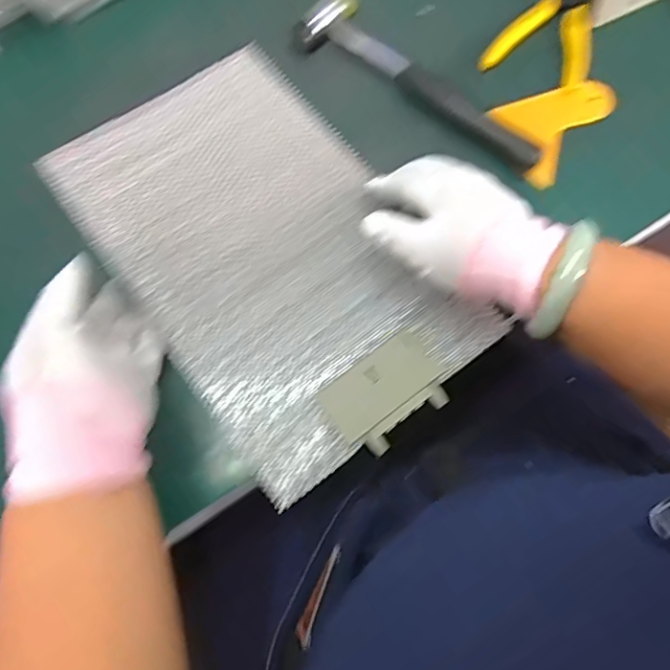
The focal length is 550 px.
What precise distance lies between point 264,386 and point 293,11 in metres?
0.418

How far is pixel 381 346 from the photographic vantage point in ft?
1.273

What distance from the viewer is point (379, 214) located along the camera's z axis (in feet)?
1.210

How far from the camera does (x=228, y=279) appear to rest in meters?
0.410

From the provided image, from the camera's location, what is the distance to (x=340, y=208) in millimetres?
419

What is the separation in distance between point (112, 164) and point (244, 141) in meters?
0.107

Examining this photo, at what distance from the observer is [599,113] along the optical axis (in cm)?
43.5

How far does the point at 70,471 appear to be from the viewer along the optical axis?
0.261 m

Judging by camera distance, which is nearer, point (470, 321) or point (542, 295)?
point (542, 295)

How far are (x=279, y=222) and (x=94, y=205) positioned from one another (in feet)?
0.468

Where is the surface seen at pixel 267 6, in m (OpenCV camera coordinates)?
(-0.070, -0.341, 0.567)

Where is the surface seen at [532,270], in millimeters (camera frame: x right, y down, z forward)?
(113, -37, 312)

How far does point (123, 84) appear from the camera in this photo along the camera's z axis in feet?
1.821

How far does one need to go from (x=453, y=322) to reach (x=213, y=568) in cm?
27.1

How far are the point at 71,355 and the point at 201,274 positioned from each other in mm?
140

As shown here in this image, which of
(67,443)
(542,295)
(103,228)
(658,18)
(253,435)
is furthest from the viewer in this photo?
(658,18)

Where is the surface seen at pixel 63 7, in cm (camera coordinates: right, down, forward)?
(-24.6, -29.7, 49.5)

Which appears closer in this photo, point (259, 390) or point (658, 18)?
point (259, 390)

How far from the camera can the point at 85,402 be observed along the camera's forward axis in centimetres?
28.1

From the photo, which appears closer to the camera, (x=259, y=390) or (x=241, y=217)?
(x=259, y=390)

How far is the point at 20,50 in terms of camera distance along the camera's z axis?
1.679 feet

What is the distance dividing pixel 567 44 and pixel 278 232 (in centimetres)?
29.4

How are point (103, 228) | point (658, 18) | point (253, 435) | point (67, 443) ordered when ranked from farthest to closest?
point (658, 18)
point (103, 228)
point (253, 435)
point (67, 443)
